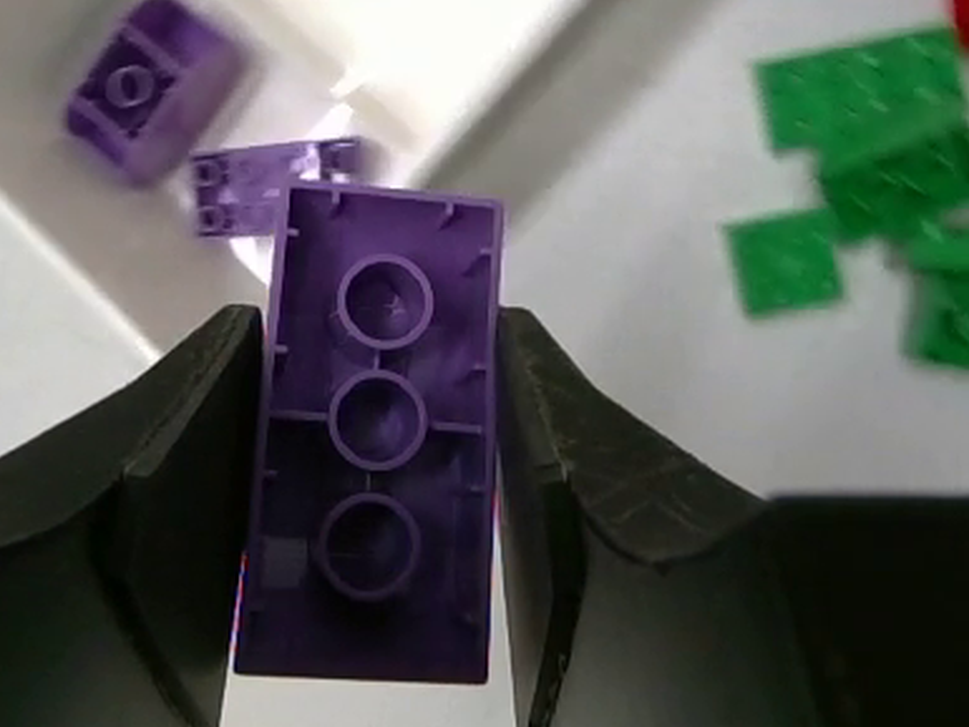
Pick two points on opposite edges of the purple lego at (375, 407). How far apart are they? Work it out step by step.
Actual span ≈ 6.3 cm
Endpoints: (361, 677), (388, 192)
Span in the image = √((388 − 361)² + (677 − 192)²) = 486 px
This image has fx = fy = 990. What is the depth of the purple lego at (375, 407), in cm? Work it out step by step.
Distance = focal length × actual span / span in the image = 990 × 6.3 / 486 = 12.8 cm
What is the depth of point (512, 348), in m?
0.122
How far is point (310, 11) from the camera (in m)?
0.362
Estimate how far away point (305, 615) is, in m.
0.123
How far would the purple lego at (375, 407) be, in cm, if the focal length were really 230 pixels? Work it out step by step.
Distance = focal length × actual span / span in the image = 230 × 6.3 / 486 = 3.0 cm
